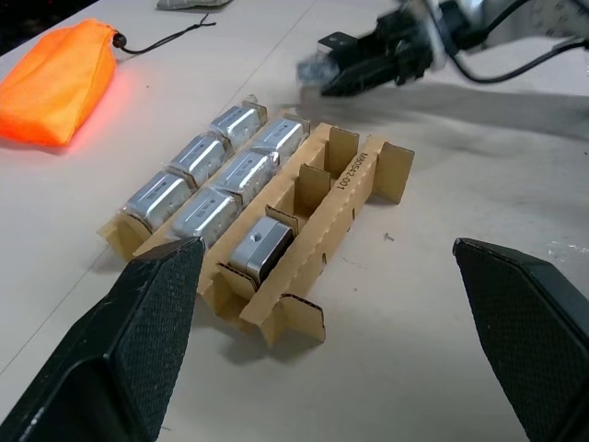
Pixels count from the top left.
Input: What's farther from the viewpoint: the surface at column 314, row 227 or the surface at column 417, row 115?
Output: The surface at column 417, row 115
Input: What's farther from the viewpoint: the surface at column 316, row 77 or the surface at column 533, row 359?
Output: The surface at column 316, row 77
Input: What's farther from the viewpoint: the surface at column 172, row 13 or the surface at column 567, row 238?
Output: The surface at column 172, row 13
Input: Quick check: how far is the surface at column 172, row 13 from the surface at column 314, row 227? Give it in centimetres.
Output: 51.5 cm
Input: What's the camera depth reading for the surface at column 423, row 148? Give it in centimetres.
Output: 32.8 cm
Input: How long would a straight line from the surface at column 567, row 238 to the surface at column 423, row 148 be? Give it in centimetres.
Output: 13.1 cm
